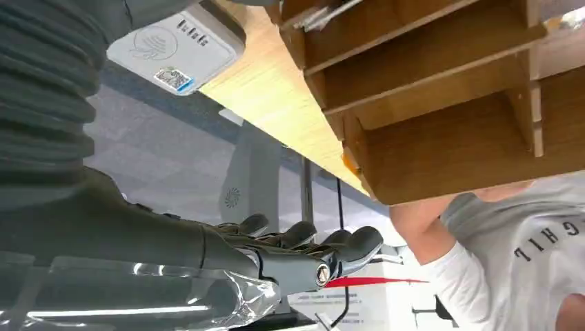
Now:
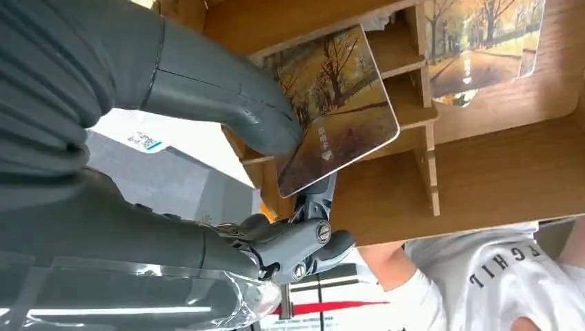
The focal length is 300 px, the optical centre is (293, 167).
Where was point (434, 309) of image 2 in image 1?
[475, 283]
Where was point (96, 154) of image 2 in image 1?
[126, 130]
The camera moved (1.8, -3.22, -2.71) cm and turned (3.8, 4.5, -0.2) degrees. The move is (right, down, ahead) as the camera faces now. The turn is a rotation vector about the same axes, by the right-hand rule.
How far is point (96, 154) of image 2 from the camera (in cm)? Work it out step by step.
In image 1: (126, 130)
Lens distortion: small
Corrected for the turn = (126, 130) rotated by (-3.8, -4.5, 0.2) degrees = (95, 148)
Disparity in y = 148 - 154 = -6 px, too small to triangulate
Estimated depth ≈ 168.3 cm
